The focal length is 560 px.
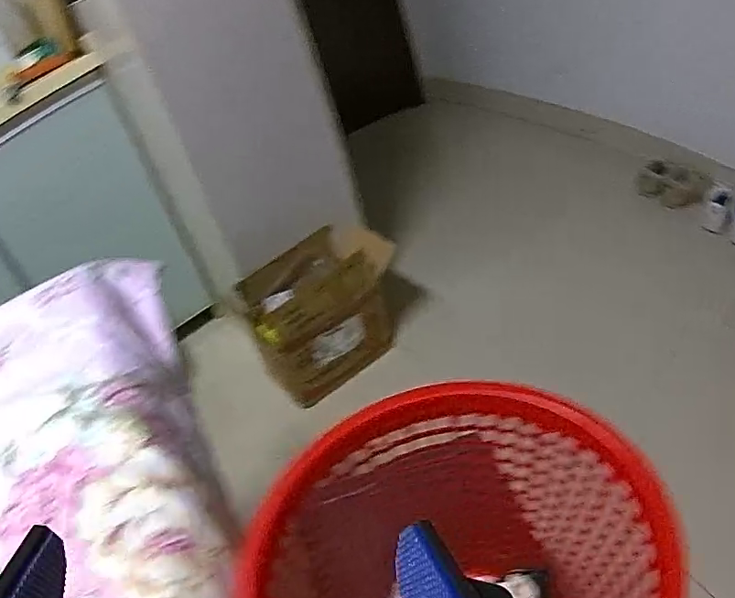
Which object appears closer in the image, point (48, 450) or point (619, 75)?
point (48, 450)

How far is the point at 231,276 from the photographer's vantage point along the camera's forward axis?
1180mm

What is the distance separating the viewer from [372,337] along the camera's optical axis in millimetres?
1226

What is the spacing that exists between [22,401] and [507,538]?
1.147 feet

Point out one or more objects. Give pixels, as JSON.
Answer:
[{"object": "red mesh basket", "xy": [594, 432]}]

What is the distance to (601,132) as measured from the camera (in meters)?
1.848

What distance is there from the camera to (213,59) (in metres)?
0.924

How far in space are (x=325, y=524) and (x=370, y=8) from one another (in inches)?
88.12

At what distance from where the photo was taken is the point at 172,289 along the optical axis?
1365mm

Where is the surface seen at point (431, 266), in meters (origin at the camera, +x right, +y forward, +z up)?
(0.170, 1.487, 0.086)

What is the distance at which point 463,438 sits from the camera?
308 millimetres

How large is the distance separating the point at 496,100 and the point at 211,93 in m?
1.533

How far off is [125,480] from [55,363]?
5.61 inches

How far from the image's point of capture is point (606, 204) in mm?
1573

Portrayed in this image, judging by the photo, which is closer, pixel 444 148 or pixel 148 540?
pixel 148 540

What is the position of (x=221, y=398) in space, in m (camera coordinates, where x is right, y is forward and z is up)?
(-0.338, 1.259, -0.230)

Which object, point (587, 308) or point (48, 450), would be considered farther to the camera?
point (587, 308)

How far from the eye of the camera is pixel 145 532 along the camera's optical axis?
0.783ft
